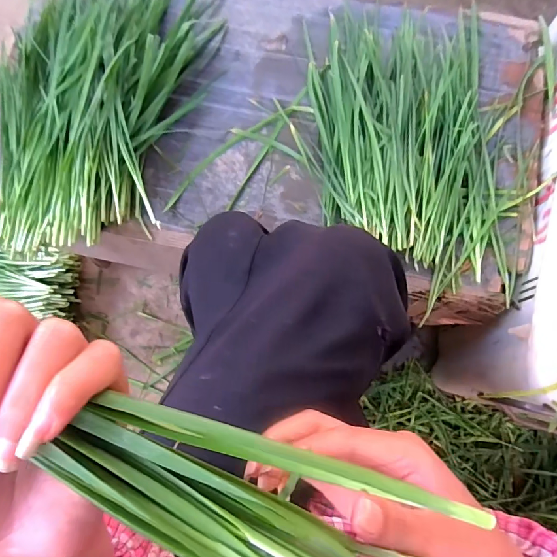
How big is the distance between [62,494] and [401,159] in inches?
19.82

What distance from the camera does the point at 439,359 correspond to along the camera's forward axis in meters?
0.76

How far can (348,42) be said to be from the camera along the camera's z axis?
1.989 ft

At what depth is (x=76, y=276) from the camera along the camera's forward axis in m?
0.74

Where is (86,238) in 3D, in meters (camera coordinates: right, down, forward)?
(-0.223, -0.043, 0.470)

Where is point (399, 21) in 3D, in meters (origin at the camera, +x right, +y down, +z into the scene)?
(0.164, -0.345, 0.628)

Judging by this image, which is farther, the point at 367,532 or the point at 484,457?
the point at 484,457

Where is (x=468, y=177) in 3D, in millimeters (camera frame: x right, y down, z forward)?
(236, -120, 548)

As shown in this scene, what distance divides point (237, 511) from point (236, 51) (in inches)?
24.38

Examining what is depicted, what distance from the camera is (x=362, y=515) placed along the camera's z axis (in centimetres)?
12.8

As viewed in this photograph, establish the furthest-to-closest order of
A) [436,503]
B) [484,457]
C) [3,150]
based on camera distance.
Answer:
1. [484,457]
2. [3,150]
3. [436,503]

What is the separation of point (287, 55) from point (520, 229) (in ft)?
1.26

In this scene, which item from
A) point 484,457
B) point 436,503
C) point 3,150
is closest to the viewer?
point 436,503

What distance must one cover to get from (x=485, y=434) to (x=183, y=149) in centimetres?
70.9

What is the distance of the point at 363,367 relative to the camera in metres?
0.28

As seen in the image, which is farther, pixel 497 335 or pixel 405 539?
pixel 497 335

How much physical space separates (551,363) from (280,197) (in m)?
0.35

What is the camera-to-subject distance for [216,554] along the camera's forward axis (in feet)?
0.36

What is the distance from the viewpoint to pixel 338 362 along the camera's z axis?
0.878 feet

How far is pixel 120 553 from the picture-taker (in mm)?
182

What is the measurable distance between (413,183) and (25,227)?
46.3 cm

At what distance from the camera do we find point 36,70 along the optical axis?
0.54 meters

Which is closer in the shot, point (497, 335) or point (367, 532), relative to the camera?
point (367, 532)
